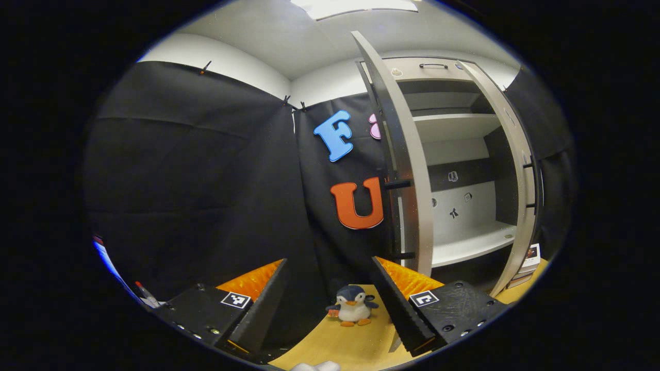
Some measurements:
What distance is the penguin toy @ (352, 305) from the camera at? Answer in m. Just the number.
0.474

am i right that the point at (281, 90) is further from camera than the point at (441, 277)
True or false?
true

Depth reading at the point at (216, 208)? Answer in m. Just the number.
0.541

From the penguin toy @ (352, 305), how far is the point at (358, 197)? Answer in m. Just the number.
0.671

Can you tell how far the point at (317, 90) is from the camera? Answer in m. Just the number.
1.318

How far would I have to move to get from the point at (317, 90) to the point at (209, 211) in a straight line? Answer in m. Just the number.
1.454

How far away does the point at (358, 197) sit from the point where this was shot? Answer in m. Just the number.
0.963

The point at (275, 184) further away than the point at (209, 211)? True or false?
true

